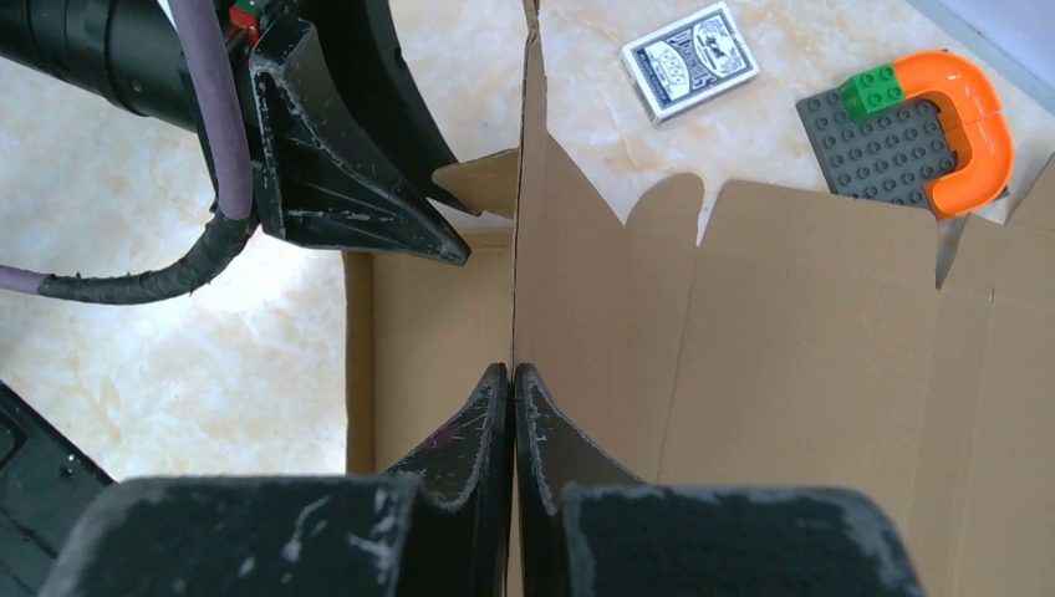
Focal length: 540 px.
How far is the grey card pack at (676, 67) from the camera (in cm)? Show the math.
Real size ~ 9.5 cm
Edge pixels: (635, 88), (742, 35)
Size in the image = sqrt((742 - 635)**2 + (88 - 35)**2) = 119 px
Depth = focal length * real size / size in the image = 540 * 9.5 / 119 = 43.1 cm
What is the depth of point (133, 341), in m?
0.417
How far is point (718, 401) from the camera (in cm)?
41.1
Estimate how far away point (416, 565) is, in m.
0.034
